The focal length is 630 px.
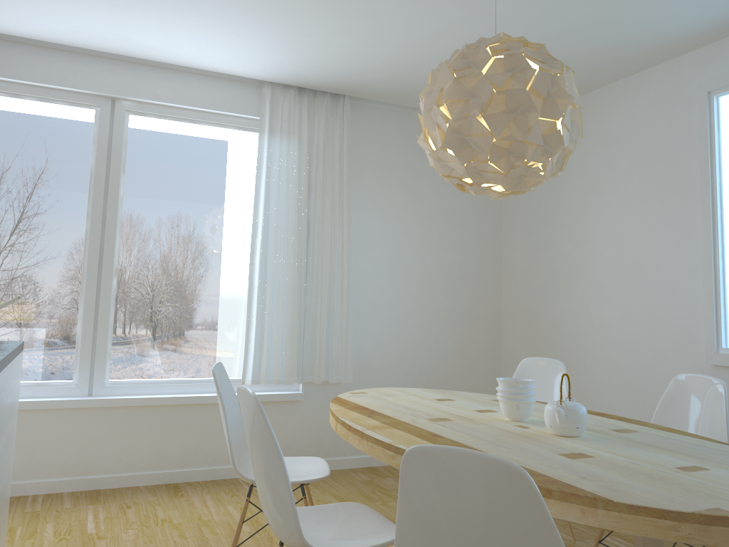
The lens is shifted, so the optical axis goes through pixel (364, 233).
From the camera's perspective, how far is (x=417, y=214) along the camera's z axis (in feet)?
16.2

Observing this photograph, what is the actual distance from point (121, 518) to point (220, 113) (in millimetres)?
2595

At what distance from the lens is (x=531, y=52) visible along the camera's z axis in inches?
90.0

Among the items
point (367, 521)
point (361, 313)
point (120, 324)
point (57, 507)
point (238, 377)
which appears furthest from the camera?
point (361, 313)

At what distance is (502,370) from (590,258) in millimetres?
1298

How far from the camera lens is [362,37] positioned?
3.66 meters

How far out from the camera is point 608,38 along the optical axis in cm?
357

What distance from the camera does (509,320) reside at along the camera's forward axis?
5.08m

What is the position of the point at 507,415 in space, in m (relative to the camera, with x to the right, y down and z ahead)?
(0.56, 0.71, 2.45)

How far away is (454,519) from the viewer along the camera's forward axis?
3.79ft

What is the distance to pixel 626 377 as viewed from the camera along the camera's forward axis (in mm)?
3971

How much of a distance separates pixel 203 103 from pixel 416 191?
173 cm

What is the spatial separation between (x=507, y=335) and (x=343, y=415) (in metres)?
2.91

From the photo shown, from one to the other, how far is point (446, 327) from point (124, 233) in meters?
2.48

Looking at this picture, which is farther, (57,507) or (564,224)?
(564,224)

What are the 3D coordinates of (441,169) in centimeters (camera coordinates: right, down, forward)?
(30, -25, 244)

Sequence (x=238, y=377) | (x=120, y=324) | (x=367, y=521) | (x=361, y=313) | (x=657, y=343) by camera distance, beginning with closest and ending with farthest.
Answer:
(x=367, y=521) < (x=657, y=343) < (x=120, y=324) < (x=238, y=377) < (x=361, y=313)

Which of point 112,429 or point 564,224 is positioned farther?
point 564,224

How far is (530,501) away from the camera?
1077 millimetres

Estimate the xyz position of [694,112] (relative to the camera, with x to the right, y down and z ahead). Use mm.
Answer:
(1919, -702, 3664)

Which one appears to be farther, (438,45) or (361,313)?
(361,313)

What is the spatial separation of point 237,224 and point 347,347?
3.84 ft

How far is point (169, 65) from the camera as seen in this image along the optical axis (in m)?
4.24
